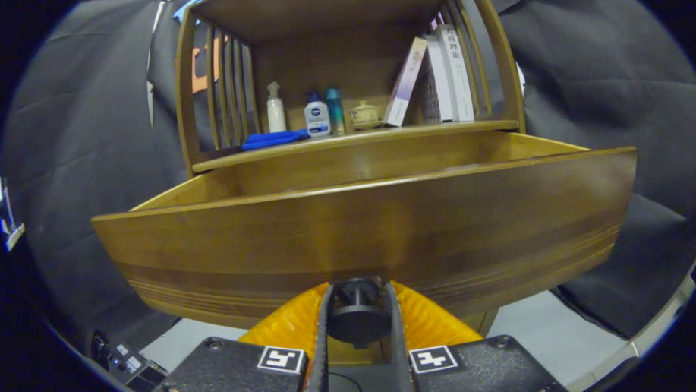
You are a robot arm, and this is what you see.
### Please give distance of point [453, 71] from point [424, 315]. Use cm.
Around 51.8 centimetres.

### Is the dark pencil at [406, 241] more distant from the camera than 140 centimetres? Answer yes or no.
Not visible.

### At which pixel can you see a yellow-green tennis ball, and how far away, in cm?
Not found.

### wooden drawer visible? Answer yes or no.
Yes.

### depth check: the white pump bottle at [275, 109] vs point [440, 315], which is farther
The white pump bottle at [275, 109].

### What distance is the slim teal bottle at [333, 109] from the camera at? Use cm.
Around 61.6 centimetres.

